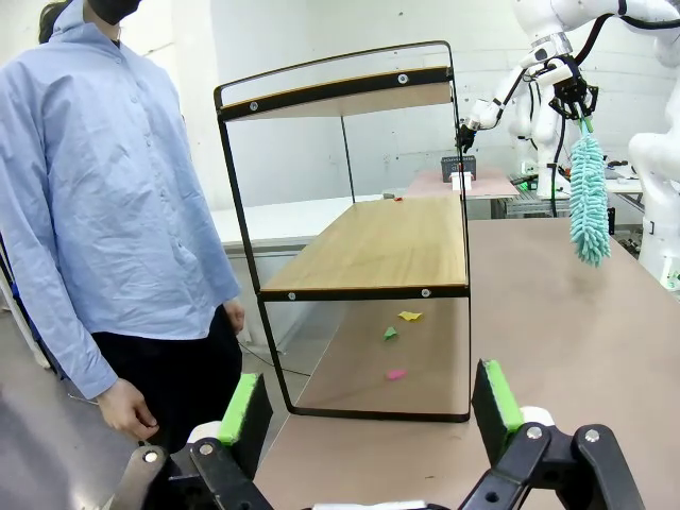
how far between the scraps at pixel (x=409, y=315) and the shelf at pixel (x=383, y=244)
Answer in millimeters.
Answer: Close to 198 millimeters.
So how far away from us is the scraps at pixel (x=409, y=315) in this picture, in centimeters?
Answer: 61.2 centimeters.
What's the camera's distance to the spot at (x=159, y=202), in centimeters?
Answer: I'd say 59.1 centimeters.
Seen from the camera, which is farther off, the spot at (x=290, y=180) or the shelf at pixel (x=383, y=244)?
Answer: I think the spot at (x=290, y=180).
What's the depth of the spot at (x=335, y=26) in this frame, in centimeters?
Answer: It's 315.6 centimeters away.
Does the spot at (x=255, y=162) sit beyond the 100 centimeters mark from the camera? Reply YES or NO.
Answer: YES.
